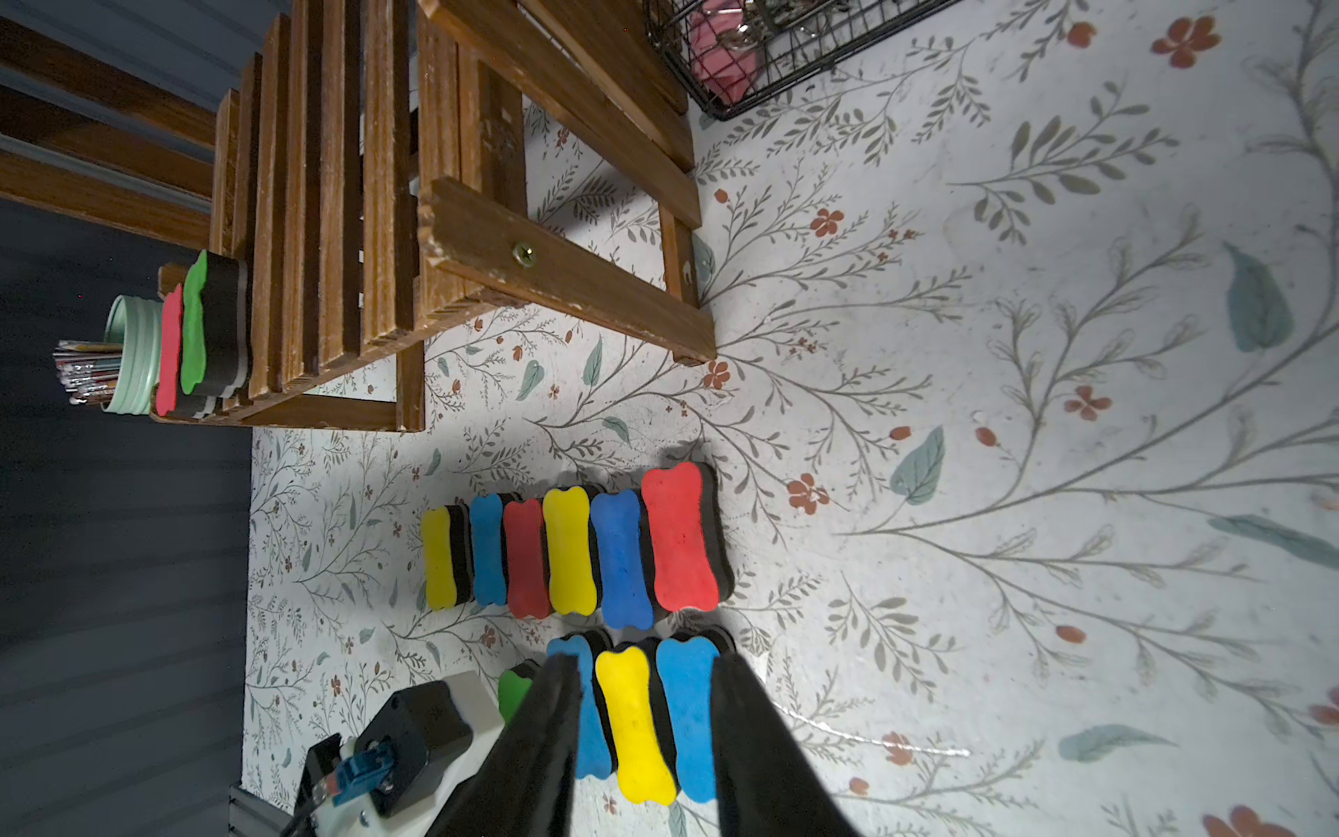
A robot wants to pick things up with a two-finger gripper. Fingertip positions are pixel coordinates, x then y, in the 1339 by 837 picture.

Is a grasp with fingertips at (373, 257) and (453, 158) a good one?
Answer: No

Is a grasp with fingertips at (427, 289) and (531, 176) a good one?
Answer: Yes

